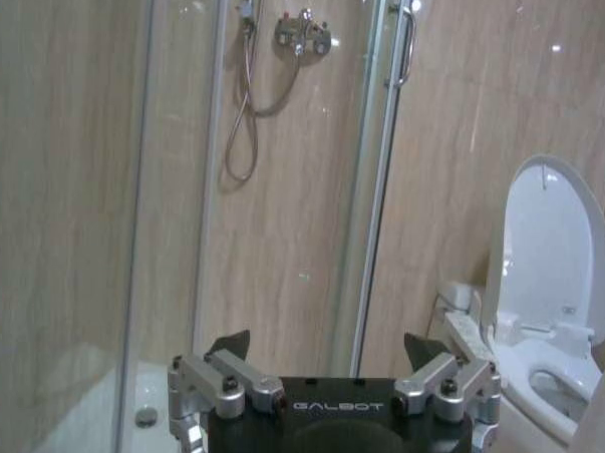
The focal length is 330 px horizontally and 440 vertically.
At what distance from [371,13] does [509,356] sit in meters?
1.036

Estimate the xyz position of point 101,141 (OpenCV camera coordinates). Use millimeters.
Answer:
(-599, -191, 1000)

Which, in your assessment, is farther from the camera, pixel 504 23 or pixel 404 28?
pixel 504 23

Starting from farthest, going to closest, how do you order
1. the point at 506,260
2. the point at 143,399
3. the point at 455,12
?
the point at 455,12 → the point at 143,399 → the point at 506,260

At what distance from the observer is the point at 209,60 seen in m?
0.571

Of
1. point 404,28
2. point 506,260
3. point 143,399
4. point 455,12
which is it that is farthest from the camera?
point 455,12

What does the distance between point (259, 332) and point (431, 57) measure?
3.522ft

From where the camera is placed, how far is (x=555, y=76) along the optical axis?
1.336 metres

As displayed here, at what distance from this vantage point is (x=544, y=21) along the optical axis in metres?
1.314

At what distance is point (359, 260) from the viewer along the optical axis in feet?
3.055

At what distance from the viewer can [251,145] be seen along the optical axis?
4.140ft

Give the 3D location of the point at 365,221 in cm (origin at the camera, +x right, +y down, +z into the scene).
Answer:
(18.2, -1.0, 92.0)

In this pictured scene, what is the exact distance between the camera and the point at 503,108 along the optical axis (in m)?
1.330

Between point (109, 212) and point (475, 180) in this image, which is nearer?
point (109, 212)

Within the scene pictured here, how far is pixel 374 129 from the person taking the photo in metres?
0.917

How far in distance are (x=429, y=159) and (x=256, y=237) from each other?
0.739 m

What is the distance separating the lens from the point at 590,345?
1.057 meters

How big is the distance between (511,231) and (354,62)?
0.725 m

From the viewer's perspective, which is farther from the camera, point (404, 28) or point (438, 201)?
point (438, 201)

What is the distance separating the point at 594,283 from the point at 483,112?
61.0cm

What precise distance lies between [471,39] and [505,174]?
0.440m

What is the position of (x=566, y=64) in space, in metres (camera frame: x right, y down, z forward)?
(1.106, -0.509, 1.335)

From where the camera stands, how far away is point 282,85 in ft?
4.122
